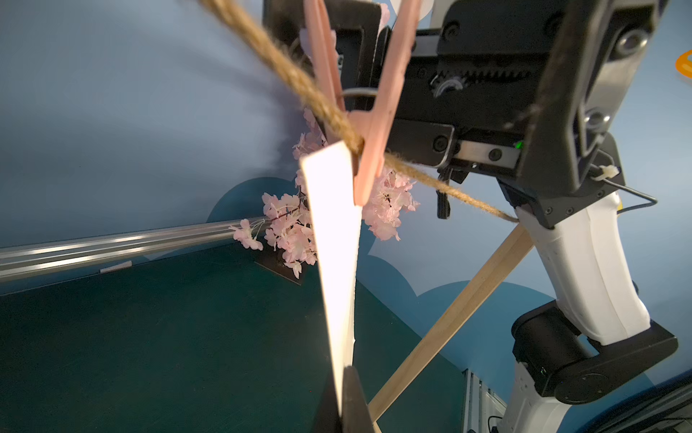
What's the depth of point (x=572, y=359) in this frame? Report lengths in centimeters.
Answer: It's 28.6 cm away.
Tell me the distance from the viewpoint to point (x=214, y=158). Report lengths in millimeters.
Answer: The depth is 478 mm.
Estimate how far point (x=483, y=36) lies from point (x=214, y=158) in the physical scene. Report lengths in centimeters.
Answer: I'd say 49.1 cm.
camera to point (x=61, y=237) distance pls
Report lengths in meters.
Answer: I'd estimate 0.374 m.
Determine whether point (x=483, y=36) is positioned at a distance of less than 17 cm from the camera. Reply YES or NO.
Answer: YES.
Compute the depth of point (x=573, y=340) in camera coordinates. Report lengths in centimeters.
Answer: Its depth is about 30.2 cm.
